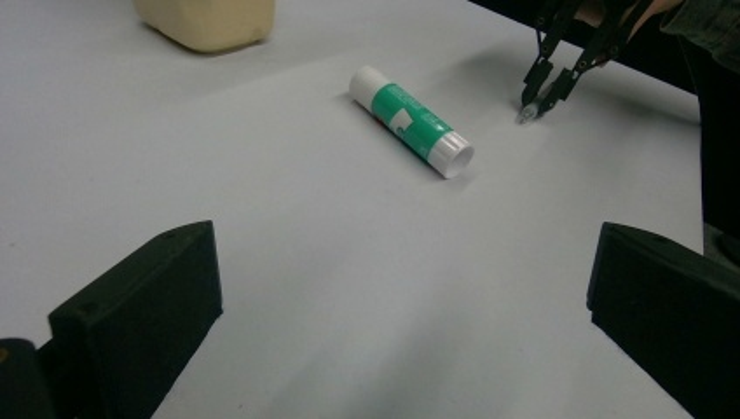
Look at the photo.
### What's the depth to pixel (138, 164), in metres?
About 0.186 metres

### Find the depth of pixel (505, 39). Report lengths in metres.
About 0.461 metres

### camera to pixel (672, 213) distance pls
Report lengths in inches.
About 10.5 inches

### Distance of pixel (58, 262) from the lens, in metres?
About 0.143 metres

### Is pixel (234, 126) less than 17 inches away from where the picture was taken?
Yes

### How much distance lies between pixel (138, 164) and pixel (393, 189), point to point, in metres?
About 0.132 metres

